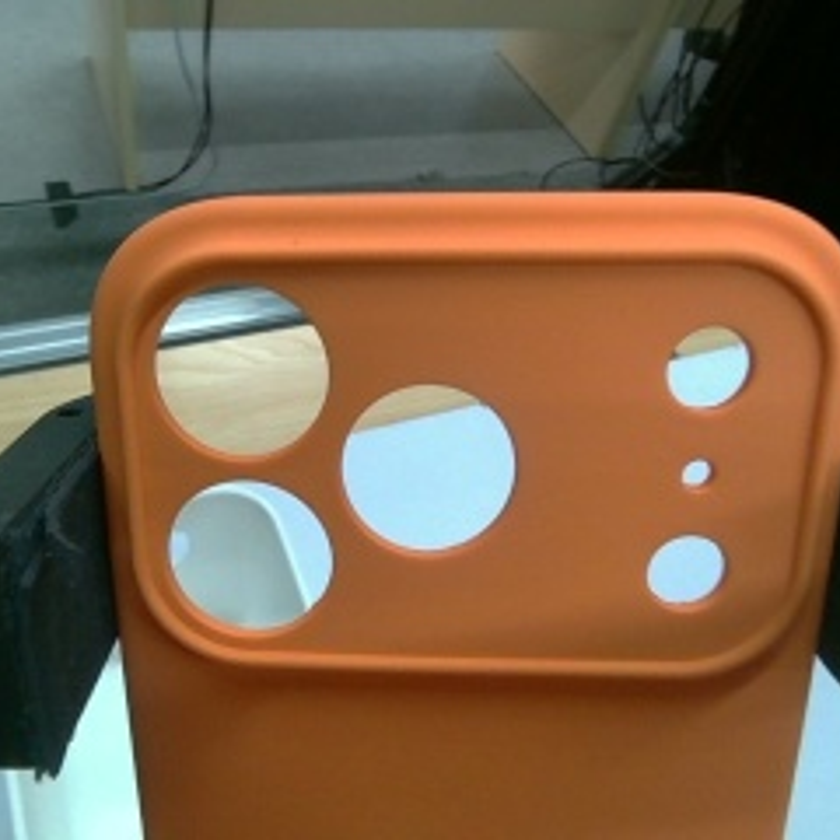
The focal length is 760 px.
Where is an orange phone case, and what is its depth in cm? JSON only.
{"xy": [491, 698], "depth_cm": 8.4}
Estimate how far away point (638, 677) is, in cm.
8.2
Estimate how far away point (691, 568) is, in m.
0.40
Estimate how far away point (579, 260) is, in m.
0.07
